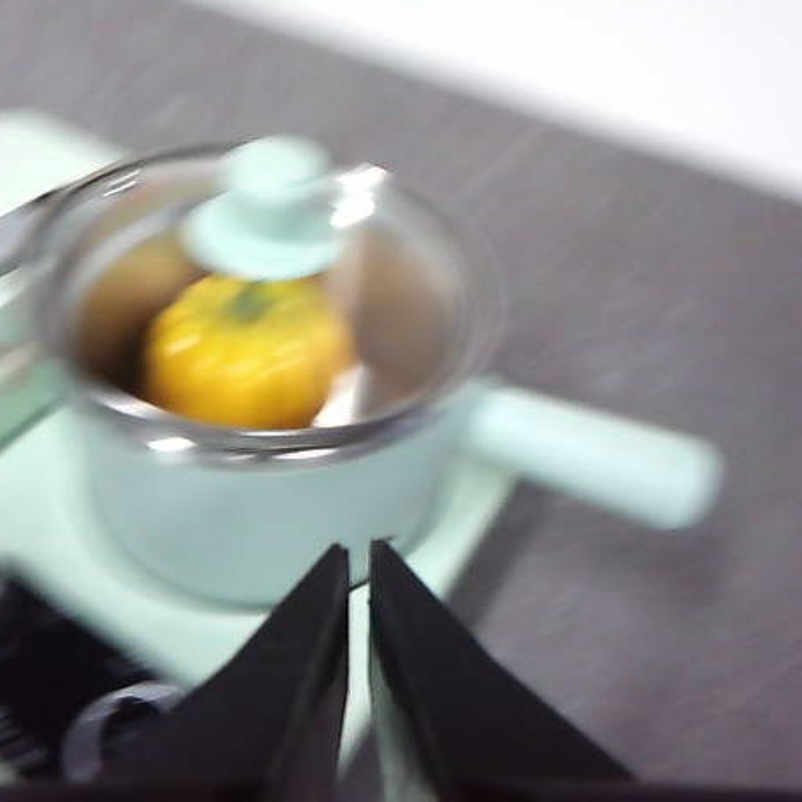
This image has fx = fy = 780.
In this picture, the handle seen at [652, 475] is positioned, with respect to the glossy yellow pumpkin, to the right.
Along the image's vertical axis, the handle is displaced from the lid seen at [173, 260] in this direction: down.
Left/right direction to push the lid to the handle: right.
